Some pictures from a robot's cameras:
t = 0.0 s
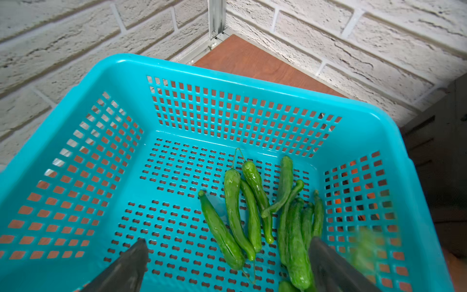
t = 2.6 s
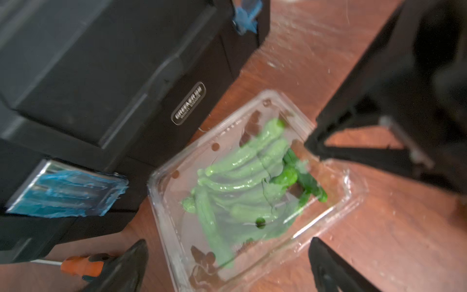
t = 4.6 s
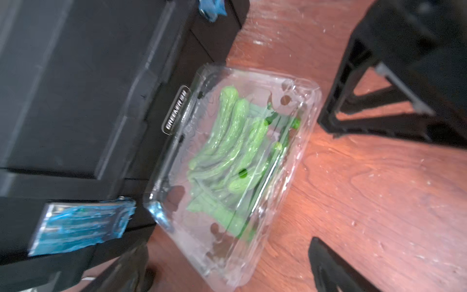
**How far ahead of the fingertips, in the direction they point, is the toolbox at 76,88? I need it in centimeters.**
About 6.4 cm.

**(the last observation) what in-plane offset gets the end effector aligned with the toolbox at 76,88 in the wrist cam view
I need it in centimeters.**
Go 11.3 cm to the left and 7.2 cm up.

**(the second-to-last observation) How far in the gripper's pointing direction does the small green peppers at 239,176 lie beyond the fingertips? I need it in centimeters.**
11.1 cm ahead.

